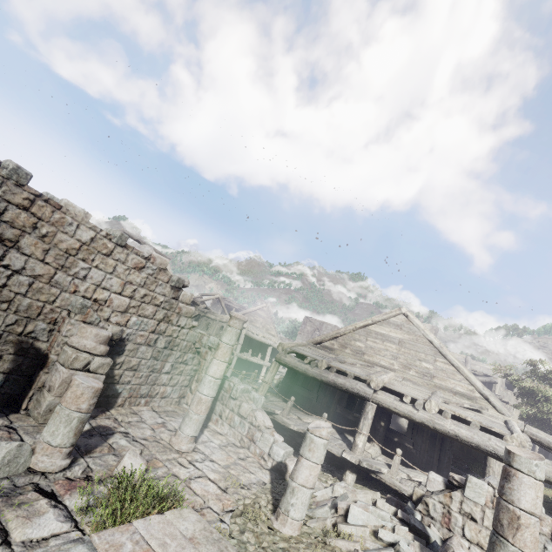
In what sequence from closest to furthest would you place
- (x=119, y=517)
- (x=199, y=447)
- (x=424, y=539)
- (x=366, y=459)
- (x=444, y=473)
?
(x=119, y=517) → (x=424, y=539) → (x=199, y=447) → (x=366, y=459) → (x=444, y=473)

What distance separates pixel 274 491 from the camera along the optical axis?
24.1 ft

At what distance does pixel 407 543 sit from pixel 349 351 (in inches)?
334

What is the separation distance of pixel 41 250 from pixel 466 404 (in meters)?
14.0

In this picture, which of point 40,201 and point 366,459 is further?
point 366,459

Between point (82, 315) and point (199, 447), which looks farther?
point (199, 447)

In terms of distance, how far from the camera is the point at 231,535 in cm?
509

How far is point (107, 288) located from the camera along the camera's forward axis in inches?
303

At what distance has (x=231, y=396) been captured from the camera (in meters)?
10.4

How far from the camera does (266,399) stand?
1297 centimetres

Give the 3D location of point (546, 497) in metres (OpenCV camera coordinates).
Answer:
(12.89, 10.60, 13.35)

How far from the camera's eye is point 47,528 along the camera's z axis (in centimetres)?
374

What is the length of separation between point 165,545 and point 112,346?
5214mm

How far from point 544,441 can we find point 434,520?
5.93 metres

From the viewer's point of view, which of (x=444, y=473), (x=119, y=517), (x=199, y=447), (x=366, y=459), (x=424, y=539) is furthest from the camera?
(x=444, y=473)

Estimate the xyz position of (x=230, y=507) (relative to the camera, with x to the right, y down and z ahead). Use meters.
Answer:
(-0.98, 4.97, 5.98)

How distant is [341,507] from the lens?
21.5ft

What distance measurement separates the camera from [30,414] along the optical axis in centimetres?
628

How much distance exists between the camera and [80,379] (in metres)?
5.22

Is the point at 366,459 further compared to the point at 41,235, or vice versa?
the point at 366,459

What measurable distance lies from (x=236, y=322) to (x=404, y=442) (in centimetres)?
852

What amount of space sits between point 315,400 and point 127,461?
9355 millimetres

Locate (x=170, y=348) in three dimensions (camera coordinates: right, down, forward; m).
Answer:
(-3.73, 2.58, 9.79)
